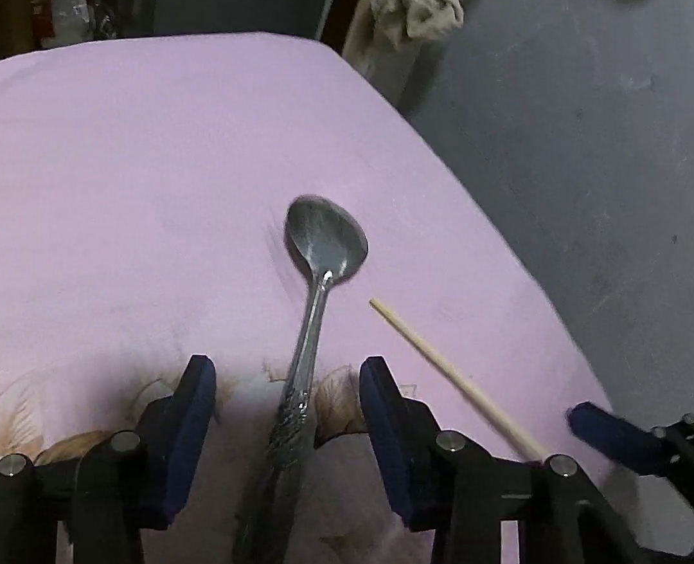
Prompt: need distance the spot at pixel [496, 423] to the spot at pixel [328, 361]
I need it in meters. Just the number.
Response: 0.077

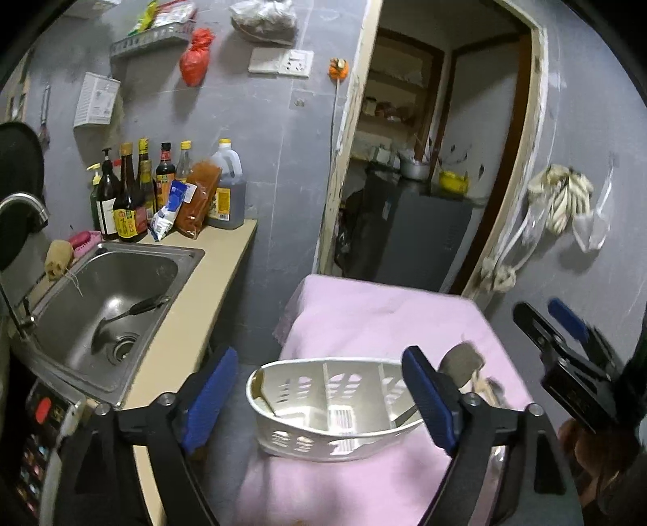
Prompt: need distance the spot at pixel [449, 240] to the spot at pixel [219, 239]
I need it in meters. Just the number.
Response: 1.181

